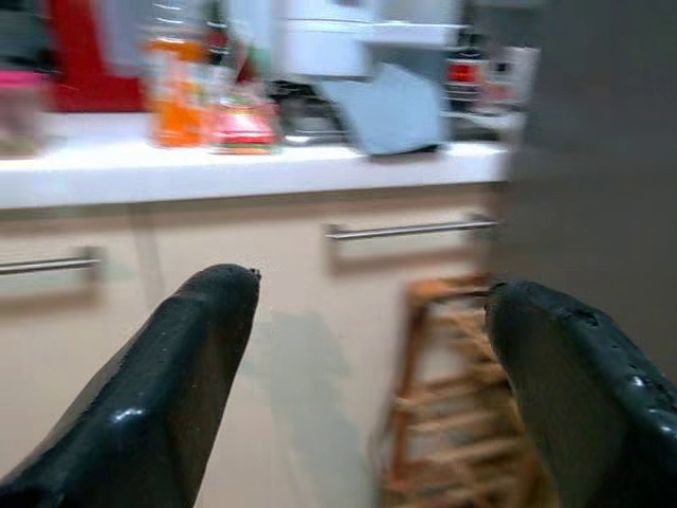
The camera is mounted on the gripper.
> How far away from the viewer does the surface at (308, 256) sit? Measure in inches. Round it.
19 inches
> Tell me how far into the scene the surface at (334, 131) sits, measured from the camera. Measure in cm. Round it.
49 centimetres
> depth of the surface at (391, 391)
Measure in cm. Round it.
60 centimetres
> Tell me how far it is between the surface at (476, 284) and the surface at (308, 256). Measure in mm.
216 millimetres
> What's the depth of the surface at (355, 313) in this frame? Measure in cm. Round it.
52 centimetres
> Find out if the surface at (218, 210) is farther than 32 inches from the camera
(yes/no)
no
